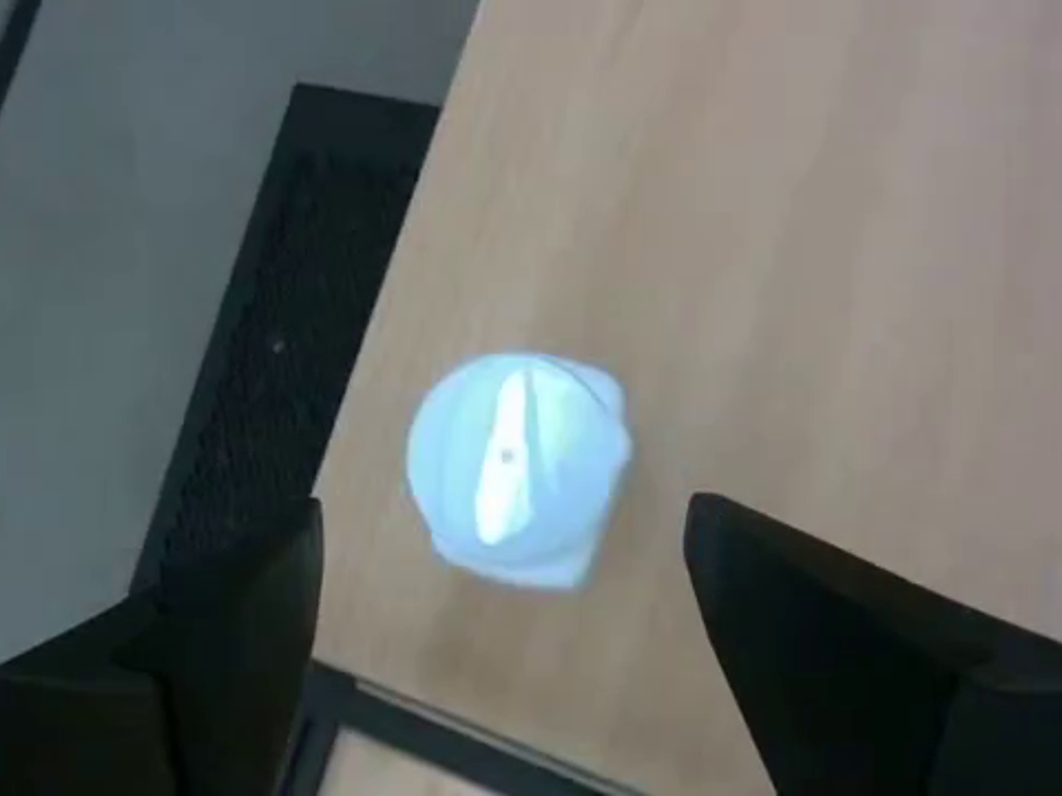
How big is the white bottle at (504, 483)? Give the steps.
True size ≈ 4.1 cm
Edge pixels: (474, 569), (551, 357)
Apparent size = √((551 − 474)² + (569 − 357)²) = 226 px
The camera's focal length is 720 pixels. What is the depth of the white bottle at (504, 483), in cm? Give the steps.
Depth = focal length × true size ÷ apparent size = 720 × 4.1 ÷ 226 = 13.1 cm
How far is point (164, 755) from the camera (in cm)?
5.8
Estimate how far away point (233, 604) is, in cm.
7.2
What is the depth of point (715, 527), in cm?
9.6
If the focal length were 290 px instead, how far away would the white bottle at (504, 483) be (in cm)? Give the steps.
Depth = focal length × true size ÷ apparent size = 290 × 4.1 ÷ 226 = 5.3 cm
